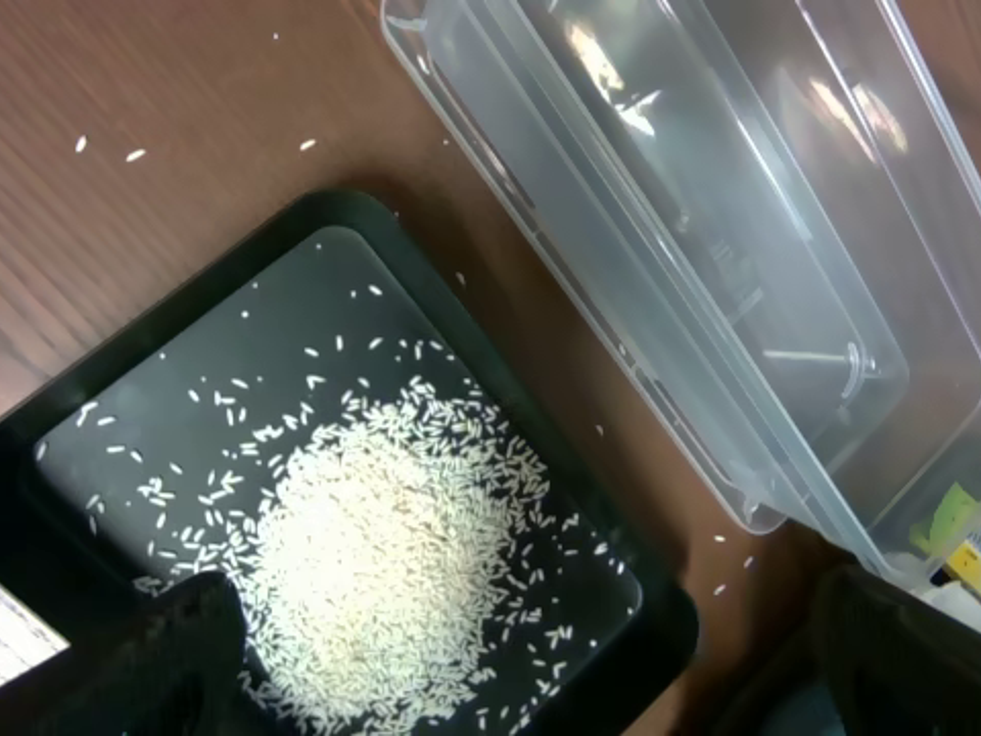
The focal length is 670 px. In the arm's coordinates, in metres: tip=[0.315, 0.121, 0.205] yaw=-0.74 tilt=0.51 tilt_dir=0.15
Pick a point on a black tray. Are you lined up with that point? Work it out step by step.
Black tray: pixel (278, 297)
Going straight down, the gripper lands at: (360, 412)
Offset right in the picture ≈ -0.033 m
Offset up in the picture ≈ 0.050 m
Picture right, in the arm's axes = (cos(yaw), sin(yaw)) = (cos(-0.74), sin(-0.74)) = (0.738, -0.674)
Picture up, in the arm's axes = (-sin(yaw), cos(yaw)) = (0.674, 0.738)
Move = offset right × picture right + offset up × picture up = -0.033 × (0.738, -0.674) + 0.050 × (0.674, 0.738) = (0.009, 0.059) m
Target = tip + move = (0.315, 0.121) + (0.009, 0.059) = (0.324, 0.180) m
Length of the move = √(0.009² + 0.059²) = 0.060 m
Lined up (within 0.02 m)? 0.060 ≥ 0.02, so no
